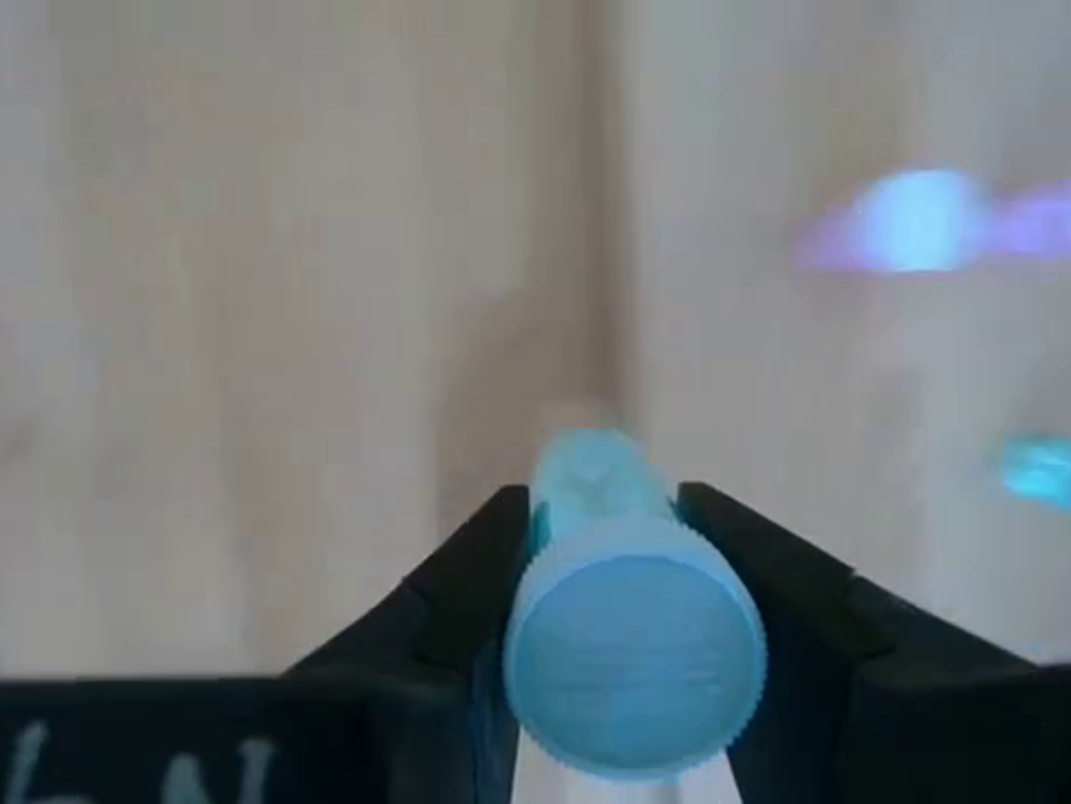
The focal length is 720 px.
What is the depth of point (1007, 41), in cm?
23.5
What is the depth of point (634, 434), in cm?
25.9
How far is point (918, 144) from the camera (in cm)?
24.1
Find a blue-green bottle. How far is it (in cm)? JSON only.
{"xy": [634, 637], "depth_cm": 7.1}
